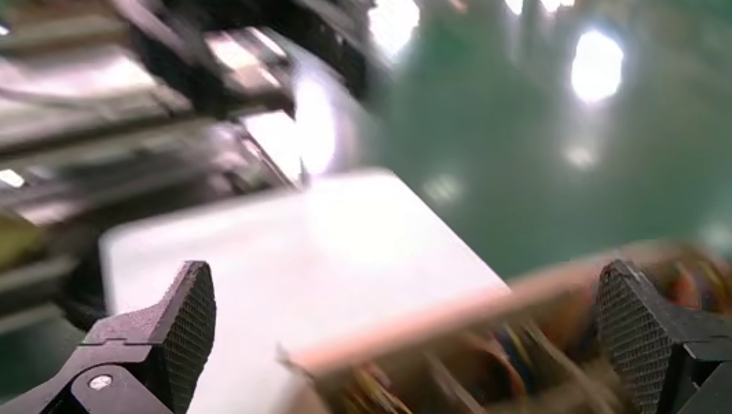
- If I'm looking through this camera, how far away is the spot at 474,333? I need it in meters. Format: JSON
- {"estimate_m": 0.472}
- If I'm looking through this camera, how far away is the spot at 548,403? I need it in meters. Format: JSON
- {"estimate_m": 0.429}
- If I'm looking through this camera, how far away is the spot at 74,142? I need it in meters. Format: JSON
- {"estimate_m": 1.292}
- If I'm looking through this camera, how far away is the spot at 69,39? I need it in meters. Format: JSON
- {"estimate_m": 1.689}
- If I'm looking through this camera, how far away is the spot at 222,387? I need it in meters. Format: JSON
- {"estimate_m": 0.756}
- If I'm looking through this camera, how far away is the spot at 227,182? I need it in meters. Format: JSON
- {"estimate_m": 1.943}
